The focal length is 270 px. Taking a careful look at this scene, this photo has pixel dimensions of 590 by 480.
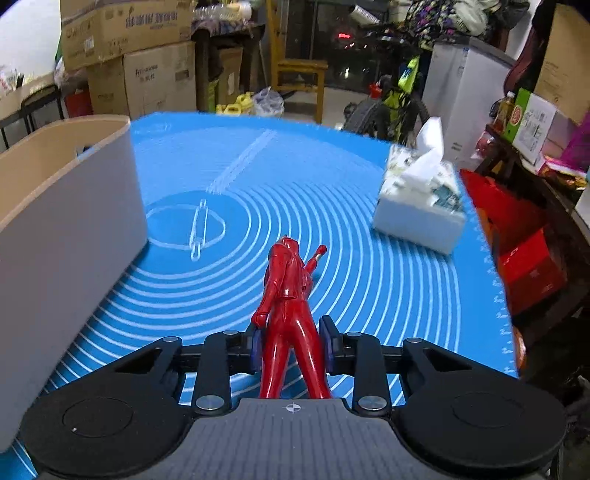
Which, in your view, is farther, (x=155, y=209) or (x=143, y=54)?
(x=143, y=54)

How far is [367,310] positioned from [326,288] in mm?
37

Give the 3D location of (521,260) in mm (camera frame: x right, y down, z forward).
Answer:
(617, -1, 559)

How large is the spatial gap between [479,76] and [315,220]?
1211 millimetres

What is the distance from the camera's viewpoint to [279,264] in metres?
0.148

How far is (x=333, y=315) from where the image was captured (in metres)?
0.201

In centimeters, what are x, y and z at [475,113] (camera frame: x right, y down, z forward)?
(81.9, -66.3, 91.6)

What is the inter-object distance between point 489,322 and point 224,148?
1.330 feet

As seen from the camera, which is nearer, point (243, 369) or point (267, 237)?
point (243, 369)

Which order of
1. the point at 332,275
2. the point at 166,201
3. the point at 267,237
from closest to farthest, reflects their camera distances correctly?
the point at 332,275, the point at 267,237, the point at 166,201

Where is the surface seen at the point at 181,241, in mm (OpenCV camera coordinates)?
(-106, -18, 244)

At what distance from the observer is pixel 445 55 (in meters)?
0.989

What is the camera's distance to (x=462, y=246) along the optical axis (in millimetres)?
269

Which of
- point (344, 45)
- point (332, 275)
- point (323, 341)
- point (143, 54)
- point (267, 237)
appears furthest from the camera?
point (344, 45)

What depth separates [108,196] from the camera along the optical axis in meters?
0.157

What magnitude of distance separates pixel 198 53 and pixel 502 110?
49.96 inches

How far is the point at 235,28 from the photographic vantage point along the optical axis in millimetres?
959

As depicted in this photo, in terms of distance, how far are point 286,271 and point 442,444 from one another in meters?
0.114

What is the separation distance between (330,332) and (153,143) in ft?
1.471

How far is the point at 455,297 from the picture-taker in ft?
0.720

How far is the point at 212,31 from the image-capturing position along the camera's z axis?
77.5cm

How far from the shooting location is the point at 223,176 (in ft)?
1.071

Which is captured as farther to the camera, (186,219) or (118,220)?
(186,219)
